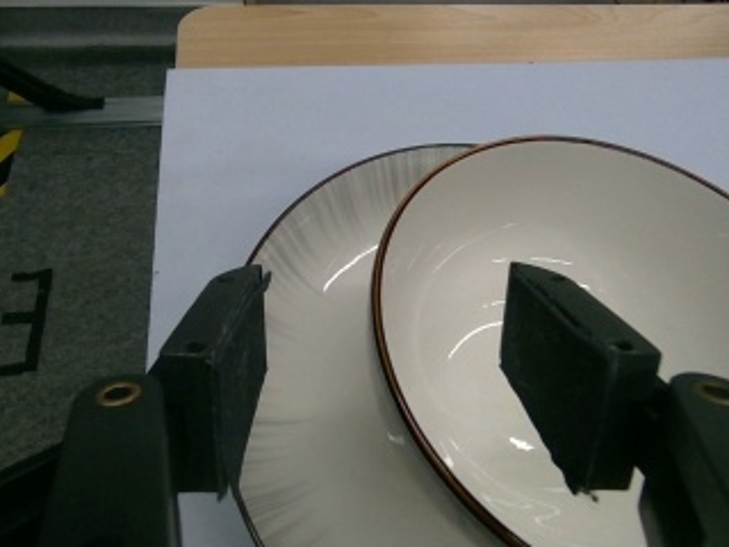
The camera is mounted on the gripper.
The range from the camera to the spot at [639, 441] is 7 cm.
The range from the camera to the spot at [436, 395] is 17 cm.
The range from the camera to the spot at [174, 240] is 20 cm.
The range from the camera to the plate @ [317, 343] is 17 cm.
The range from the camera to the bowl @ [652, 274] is 16 cm.
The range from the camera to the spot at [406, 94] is 26 cm.
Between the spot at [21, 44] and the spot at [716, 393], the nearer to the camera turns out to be the spot at [716, 393].
